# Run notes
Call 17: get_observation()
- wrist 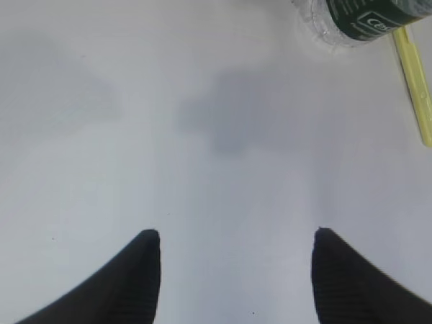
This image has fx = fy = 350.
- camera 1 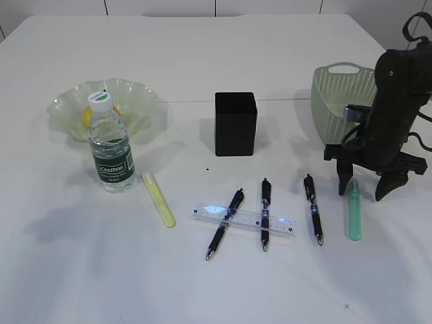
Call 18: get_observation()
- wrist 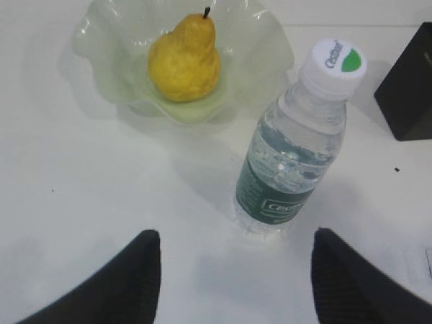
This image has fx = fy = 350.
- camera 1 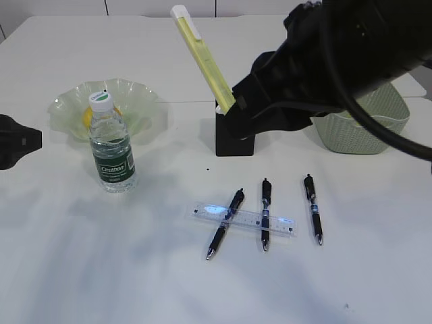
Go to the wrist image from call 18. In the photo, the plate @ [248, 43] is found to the right of the gripper.
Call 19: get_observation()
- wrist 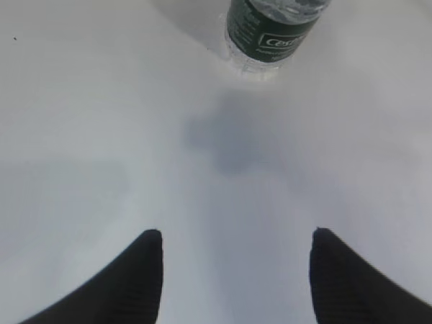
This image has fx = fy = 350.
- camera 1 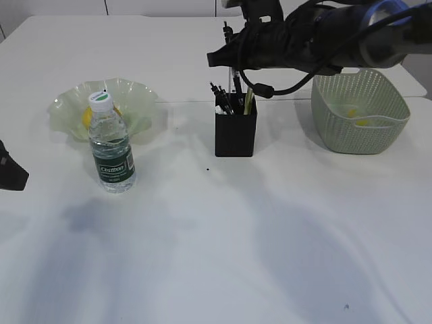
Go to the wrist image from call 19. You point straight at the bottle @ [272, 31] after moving 2.0 centimetres right and 6.9 centimetres up.
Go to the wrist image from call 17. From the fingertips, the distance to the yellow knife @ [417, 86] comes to 24.4 centimetres.
